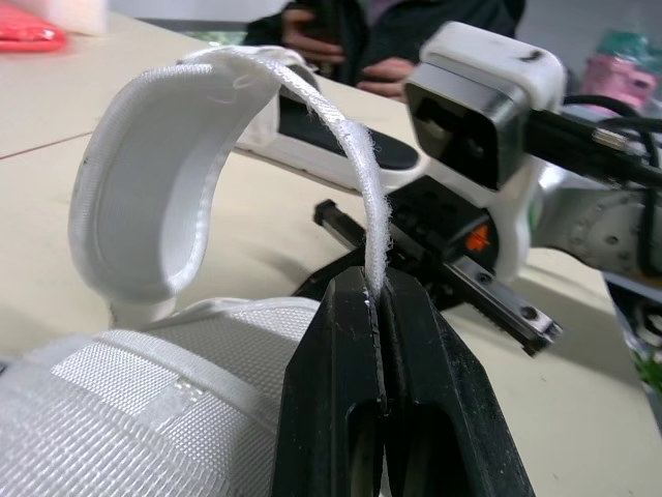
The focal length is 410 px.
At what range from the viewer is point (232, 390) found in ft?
0.28

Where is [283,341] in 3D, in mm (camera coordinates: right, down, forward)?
(-12, 24, 106)

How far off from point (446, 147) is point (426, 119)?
0.53 inches

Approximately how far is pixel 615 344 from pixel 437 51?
0.22m

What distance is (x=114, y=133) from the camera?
0.09 metres

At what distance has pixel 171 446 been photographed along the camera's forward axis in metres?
0.07

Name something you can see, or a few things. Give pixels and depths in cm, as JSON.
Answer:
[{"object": "white strap", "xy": [347, 124], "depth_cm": 7.9}]

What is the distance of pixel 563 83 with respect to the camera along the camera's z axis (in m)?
0.13

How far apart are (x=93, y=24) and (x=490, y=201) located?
0.65 metres

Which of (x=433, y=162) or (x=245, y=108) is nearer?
(x=245, y=108)

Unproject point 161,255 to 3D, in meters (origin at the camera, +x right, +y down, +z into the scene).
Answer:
(-0.047, 0.001, 0.114)

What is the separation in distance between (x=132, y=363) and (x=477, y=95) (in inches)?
4.75

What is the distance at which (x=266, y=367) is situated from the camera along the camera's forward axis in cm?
9.8

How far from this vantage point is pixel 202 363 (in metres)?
0.09

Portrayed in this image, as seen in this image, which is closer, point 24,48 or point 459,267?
point 459,267

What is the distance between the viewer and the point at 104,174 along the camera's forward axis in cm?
9.2

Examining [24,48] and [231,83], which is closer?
[231,83]

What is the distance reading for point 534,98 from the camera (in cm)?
12.4
